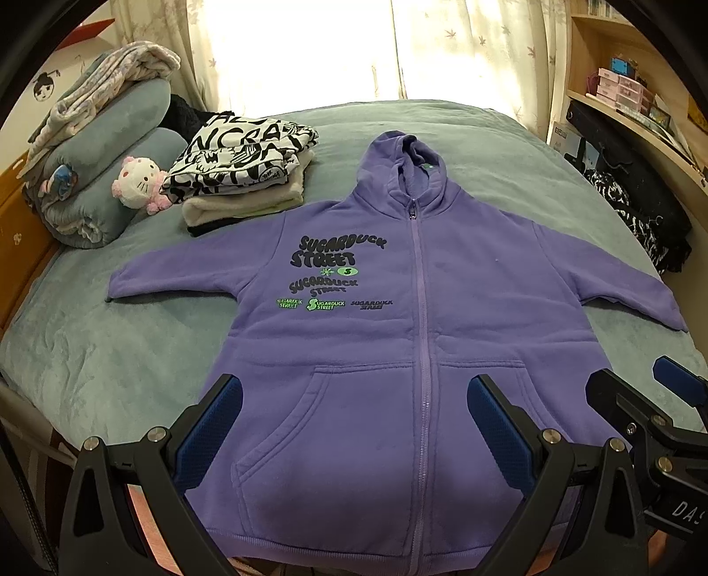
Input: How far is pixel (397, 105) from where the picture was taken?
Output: Its depth is about 38.2 inches.
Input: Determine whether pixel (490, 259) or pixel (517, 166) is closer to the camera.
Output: Pixel (490, 259) is closest.
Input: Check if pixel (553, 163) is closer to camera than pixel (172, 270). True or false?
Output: False.
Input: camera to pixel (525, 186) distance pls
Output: Somewhere near 20.3 inches.
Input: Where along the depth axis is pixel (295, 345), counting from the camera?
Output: That's 11.9 inches.
